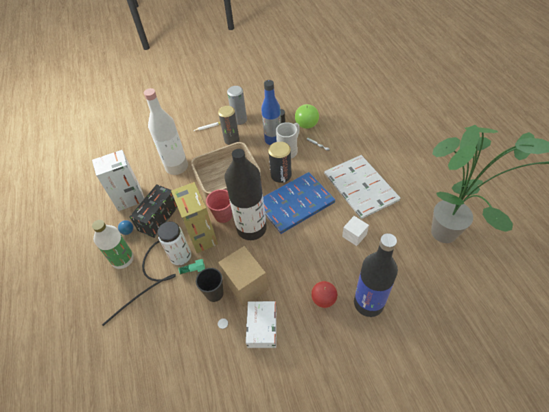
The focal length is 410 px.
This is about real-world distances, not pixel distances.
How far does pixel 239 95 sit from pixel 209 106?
0.21m

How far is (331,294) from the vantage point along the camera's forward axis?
1.01 m

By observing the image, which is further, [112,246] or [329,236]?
[329,236]

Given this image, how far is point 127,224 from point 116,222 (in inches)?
3.07

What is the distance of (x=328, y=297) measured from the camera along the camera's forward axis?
1.00 meters

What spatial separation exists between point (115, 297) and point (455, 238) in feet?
3.02

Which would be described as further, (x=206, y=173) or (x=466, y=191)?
(x=206, y=173)

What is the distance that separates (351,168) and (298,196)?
20.2 cm

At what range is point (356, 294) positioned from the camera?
3.283 feet

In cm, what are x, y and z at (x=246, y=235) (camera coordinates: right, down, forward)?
(-8.0, 8.4, 116.1)

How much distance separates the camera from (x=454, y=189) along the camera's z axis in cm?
106.8

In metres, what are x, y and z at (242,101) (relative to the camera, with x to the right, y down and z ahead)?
(-0.108, -0.350, 1.392)

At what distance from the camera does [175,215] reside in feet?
4.08

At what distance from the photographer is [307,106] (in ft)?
4.56

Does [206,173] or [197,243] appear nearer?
[197,243]

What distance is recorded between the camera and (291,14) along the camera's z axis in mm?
1883

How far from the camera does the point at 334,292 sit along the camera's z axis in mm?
1015

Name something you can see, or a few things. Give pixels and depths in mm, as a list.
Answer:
- ball (125, 227): 1182 mm
- box (195, 216): 1039 mm
- can (280, 161): 1214 mm
- bottle (165, 136): 1208 mm
